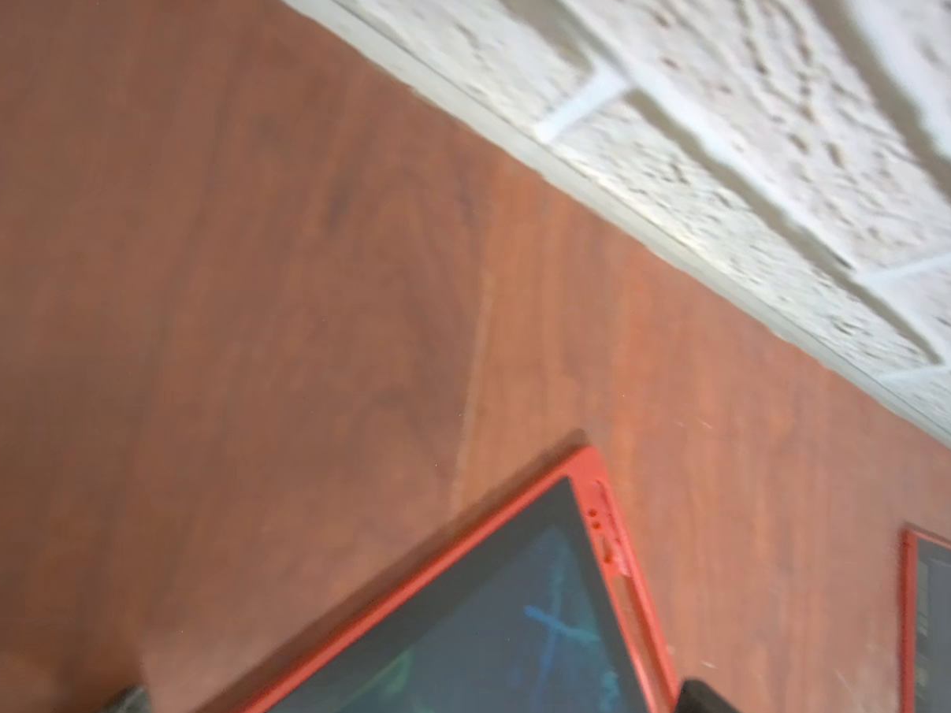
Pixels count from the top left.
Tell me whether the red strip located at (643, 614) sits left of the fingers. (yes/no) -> No
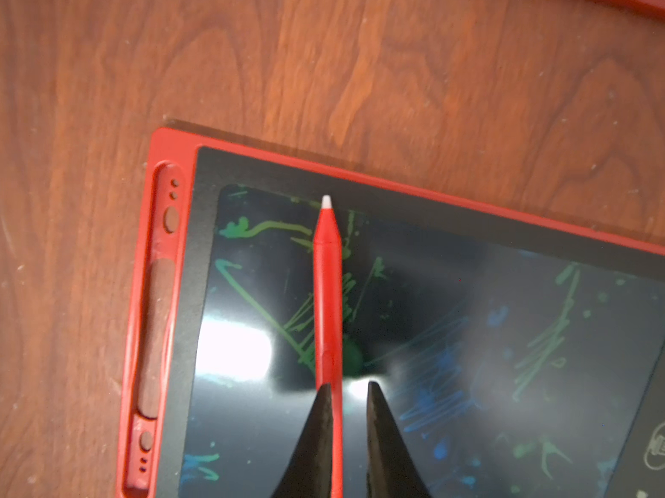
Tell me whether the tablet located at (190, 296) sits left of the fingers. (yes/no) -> Yes
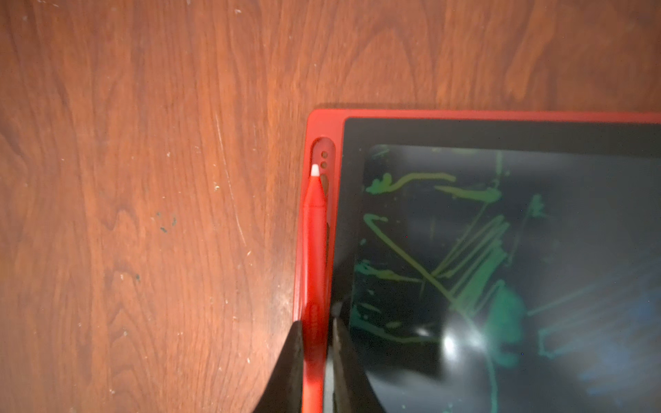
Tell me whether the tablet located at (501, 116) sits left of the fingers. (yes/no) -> No
